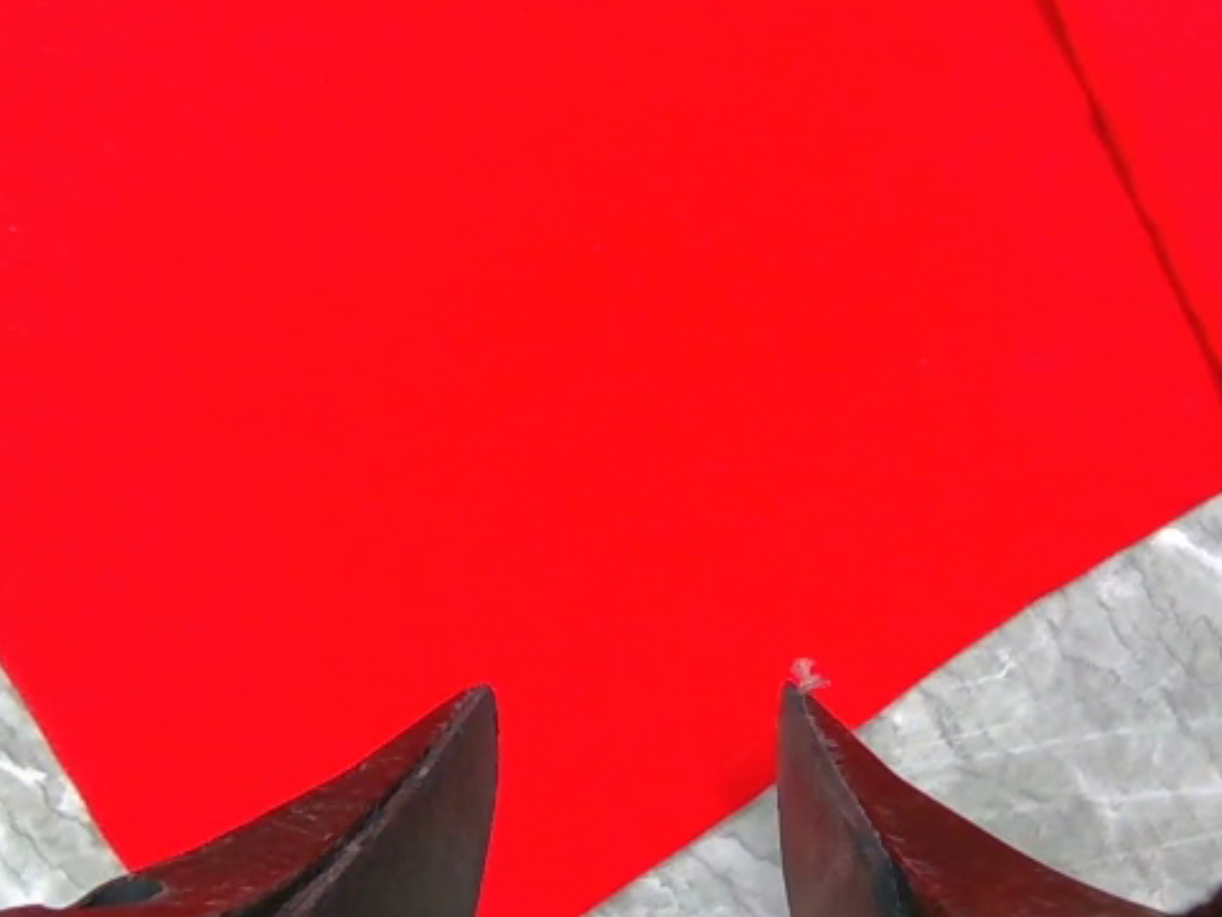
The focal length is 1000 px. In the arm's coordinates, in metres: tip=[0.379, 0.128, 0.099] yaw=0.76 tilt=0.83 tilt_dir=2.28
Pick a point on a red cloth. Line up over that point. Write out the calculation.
Red cloth: pixel (329, 356)
Where the gripper would land: (629, 652)
Offset right in the image ≈ -0.069 m
Offset up in the image ≈ 0.068 m
Image right, in the arm's axes = (cos(yaw), sin(yaw)) = (cos(0.76), sin(0.76)) = (0.725, 0.689)
Image up, in the arm's axes = (-sin(yaw), cos(yaw)) = (-0.689, 0.725)
Move = offset right * image right + offset up * image up = -0.069 * (0.725, 0.689) + 0.068 * (-0.689, 0.725) = (-0.097, 0.002) m
Target = tip + move = (0.379, 0.128) + (-0.097, 0.002) = (0.282, 0.130) m
Length of the move = sqrt((-0.097)^2 + 0.002^2) = 0.097 m
Lined up before moving (within 0.02 m)? 0.097 >= 0.02, so no
